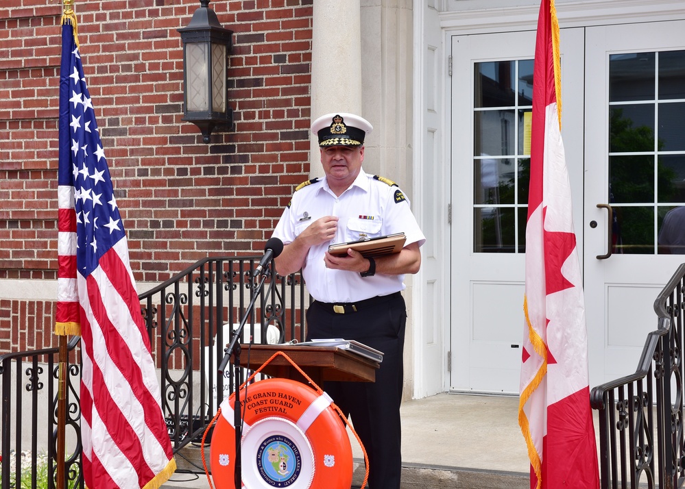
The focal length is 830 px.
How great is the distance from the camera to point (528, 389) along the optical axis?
362cm

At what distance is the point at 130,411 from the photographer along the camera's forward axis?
13.2 ft

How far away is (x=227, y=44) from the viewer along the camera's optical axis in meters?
6.26

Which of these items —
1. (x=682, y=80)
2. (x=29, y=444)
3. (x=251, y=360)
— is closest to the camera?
(x=251, y=360)

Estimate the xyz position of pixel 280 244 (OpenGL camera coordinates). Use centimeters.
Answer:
(-23, 0, -315)

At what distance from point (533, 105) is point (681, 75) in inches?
95.9

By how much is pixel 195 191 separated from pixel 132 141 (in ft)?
2.32

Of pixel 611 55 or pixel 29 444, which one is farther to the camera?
pixel 29 444

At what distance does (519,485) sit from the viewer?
4250 millimetres

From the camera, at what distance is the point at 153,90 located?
21.6 ft

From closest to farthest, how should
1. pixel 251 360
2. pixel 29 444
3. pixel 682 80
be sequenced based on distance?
pixel 251 360 → pixel 682 80 → pixel 29 444

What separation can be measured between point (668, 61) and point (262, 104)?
9.48ft

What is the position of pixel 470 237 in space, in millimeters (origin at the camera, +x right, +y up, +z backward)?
(940, 53, -6105)

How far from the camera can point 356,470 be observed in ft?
15.1

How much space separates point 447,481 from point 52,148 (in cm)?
443

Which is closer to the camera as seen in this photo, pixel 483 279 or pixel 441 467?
pixel 441 467

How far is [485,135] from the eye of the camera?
6098mm

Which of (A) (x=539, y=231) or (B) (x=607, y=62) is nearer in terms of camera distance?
(A) (x=539, y=231)

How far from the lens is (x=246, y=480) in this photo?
119 inches

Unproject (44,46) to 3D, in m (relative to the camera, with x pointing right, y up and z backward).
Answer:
(-2.48, 1.65, -6.91)

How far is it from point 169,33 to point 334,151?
3347 mm

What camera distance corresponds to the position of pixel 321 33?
5531 millimetres

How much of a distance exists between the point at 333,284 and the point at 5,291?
14.4ft
